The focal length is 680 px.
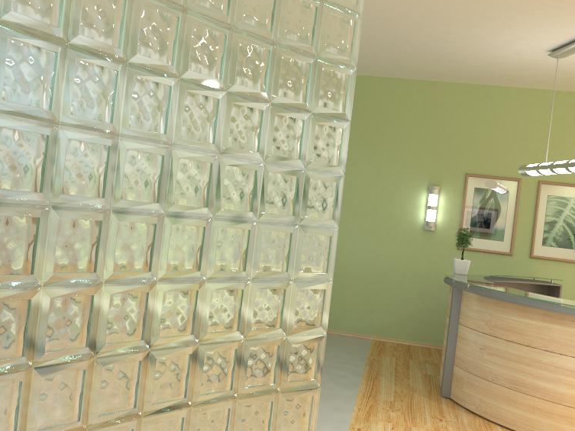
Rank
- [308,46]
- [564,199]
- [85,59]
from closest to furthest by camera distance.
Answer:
[85,59] → [308,46] → [564,199]

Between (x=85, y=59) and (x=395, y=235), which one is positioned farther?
(x=395, y=235)

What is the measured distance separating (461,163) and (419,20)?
9.82 ft

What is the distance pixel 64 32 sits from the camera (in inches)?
64.5

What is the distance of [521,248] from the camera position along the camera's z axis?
8.72 m

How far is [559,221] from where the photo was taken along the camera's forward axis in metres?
8.64

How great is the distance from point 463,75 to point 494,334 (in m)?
3.74

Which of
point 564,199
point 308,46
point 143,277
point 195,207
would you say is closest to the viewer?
point 143,277

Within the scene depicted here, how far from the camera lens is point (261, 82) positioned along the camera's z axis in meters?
2.23

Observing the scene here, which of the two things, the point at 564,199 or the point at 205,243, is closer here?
the point at 205,243

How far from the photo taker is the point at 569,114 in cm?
863

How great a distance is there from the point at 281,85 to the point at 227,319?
80 centimetres

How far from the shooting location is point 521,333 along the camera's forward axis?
5.64 m

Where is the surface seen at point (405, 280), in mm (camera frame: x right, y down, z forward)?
(1565, 858, 8965)

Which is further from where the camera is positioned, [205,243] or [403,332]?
[403,332]

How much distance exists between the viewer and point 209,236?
2.13 meters

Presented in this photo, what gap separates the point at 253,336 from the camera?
231cm

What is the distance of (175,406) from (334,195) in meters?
0.95

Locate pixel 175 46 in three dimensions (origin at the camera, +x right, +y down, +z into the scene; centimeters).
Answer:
(-32, -49, 195)

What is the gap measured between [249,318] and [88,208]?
75 centimetres

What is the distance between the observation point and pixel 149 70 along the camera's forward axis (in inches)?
73.9

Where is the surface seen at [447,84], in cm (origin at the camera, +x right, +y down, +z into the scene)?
(209, -172, 888)

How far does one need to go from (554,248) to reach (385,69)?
10.3 ft
